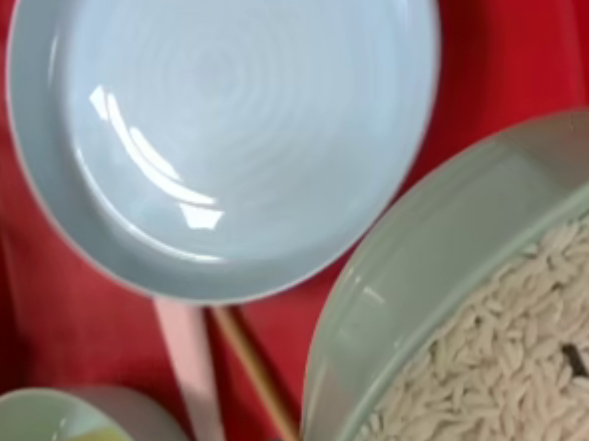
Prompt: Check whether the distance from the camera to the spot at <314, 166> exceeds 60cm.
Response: No

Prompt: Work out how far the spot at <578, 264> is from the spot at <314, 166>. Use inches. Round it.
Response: Roughly 5in

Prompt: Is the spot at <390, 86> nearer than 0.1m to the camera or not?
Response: No

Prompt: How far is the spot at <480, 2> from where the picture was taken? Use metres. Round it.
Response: Roughly 0.24m

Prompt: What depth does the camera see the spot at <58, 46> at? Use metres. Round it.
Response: Roughly 0.29m

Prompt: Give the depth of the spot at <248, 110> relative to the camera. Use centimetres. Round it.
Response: Roughly 27cm

